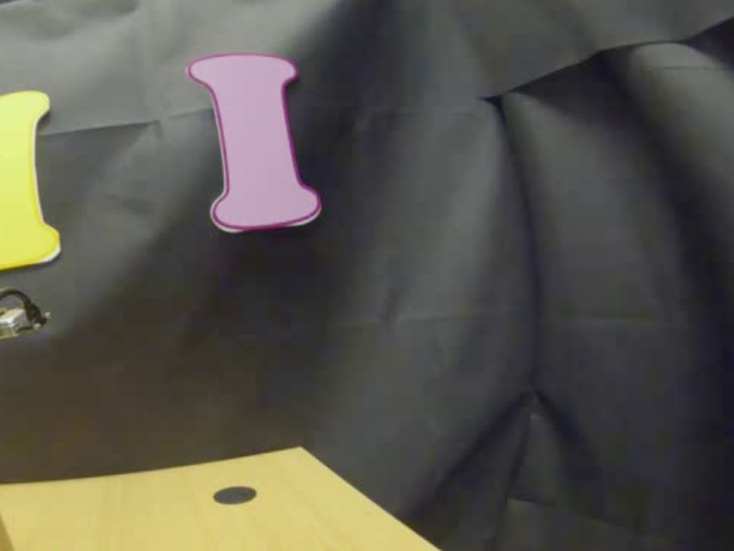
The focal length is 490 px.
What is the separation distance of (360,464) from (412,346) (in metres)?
0.22

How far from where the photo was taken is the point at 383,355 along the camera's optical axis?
0.72 meters

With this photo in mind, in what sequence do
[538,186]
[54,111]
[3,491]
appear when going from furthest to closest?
[538,186] → [54,111] → [3,491]

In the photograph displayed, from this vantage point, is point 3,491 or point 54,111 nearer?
point 3,491

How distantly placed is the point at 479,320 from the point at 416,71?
18.62 inches

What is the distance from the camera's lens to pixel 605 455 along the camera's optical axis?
0.62 metres

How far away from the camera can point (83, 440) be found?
0.55 meters

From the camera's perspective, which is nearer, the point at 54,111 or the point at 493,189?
the point at 54,111

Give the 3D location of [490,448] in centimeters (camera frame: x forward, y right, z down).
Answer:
(73.8, 22.1, 30.3)

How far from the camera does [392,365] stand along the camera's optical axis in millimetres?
717

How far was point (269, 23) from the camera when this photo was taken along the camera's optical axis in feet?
2.33

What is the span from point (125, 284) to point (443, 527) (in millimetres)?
678

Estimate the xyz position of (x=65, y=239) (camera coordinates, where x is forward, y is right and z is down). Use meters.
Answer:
(0.559, -0.398, -0.069)

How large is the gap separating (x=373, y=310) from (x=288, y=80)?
0.42 metres

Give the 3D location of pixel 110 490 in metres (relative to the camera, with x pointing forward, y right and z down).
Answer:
(0.501, -0.320, 0.317)

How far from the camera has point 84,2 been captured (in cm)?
63.7

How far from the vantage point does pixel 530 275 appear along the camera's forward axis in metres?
0.75

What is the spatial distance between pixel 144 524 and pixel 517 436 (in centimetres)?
59.6

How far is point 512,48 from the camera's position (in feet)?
2.30

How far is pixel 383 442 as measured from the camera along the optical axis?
70.3 centimetres

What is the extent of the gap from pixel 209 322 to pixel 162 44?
523 millimetres

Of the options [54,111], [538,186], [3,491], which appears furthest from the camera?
[538,186]

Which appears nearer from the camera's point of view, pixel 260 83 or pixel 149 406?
pixel 149 406
